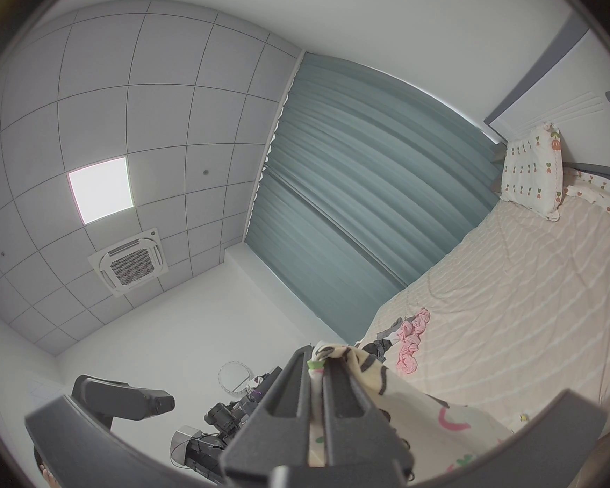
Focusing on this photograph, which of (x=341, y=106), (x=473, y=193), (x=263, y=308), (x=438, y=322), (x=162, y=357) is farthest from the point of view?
(x=263, y=308)

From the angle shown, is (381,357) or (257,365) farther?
(257,365)

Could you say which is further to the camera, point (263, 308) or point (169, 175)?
point (263, 308)

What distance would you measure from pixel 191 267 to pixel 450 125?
3982 millimetres

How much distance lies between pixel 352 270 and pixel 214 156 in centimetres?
222.5

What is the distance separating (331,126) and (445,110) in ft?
3.83

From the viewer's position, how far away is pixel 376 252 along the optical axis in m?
2.00

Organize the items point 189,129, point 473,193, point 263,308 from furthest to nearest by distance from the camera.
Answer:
point 263,308 > point 189,129 > point 473,193

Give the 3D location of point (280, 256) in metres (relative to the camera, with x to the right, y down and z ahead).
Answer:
(-0.420, 0.205, 3.091)

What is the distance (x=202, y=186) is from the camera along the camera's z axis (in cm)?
209.1

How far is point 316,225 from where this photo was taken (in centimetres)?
239.8

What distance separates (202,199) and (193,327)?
2.01 meters

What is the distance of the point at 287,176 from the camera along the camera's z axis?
2422mm

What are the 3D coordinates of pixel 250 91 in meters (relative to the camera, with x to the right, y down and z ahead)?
(-0.611, -1.697, 1.634)

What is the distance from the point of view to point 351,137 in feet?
5.67

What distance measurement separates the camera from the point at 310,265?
2.74m

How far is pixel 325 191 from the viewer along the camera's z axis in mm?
2153

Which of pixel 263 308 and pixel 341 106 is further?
pixel 263 308

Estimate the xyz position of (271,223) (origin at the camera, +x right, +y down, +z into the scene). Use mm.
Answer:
(-544, -342, 2945)

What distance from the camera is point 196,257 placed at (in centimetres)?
284.3

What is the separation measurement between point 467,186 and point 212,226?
3.26m

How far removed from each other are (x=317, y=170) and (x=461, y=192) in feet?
5.11

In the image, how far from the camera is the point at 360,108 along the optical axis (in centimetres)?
154.7
